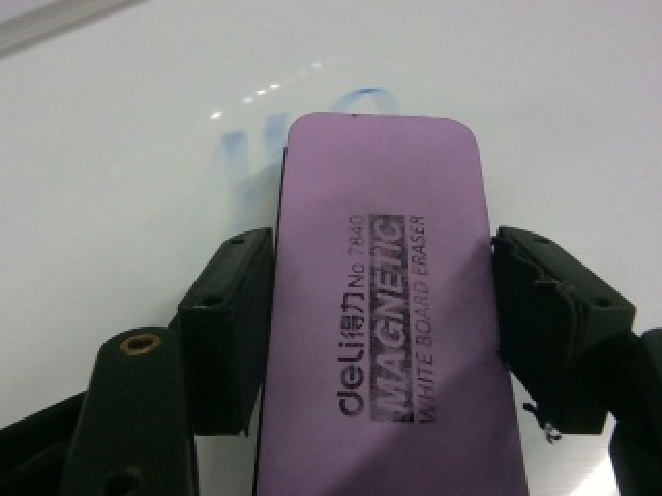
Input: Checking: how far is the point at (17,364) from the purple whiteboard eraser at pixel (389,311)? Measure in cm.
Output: 10.0 centimetres
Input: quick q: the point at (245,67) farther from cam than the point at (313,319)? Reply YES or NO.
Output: YES
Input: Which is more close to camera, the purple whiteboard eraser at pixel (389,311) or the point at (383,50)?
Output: the purple whiteboard eraser at pixel (389,311)
